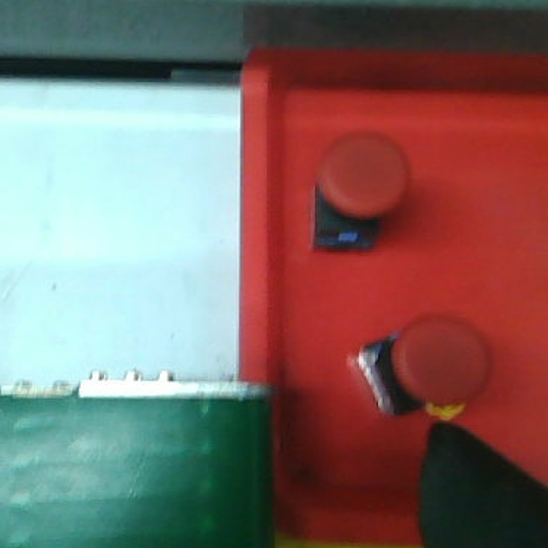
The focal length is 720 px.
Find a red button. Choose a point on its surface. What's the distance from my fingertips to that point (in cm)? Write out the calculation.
Where the fingertips would meet: pixel (209, 484), depth ≈ 11.7 cm
Red button: pixel (364, 167), depth ≈ 30.0 cm
Ahead = object depth - fingertip depth = 30.0 - 11.7 = 18.3 cm
Right of the fingertips ≈ 6.9 cm
Down from the fingertips ≈ -8.1 cm
Distance = √(ahead² + right² + down²) = √(18.3² + 6.9² + (-8.1)²) = 21.2 cm
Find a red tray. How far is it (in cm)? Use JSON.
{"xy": [526, 230], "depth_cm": 36.9}
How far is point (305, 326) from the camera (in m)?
0.36
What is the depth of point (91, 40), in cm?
33.8
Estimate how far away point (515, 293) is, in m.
0.36
